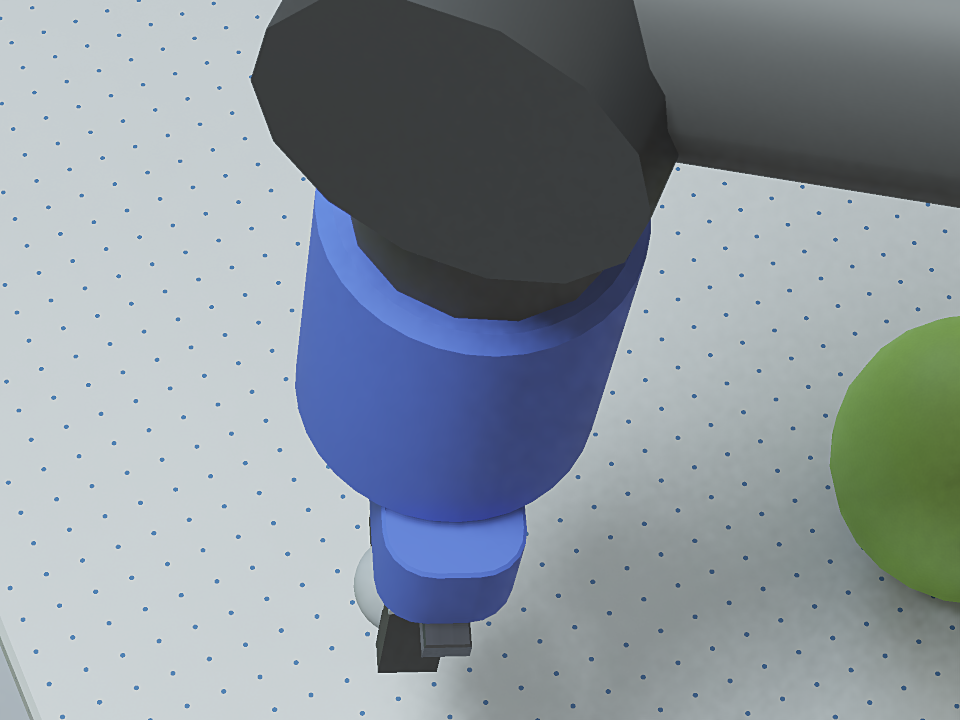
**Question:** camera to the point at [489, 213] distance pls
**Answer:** About 460 millimetres.

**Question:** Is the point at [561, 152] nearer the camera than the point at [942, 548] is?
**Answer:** yes

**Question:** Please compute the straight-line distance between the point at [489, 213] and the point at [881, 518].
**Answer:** It comes to 320 millimetres.

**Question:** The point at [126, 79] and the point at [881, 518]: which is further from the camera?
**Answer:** My answer is the point at [126, 79].

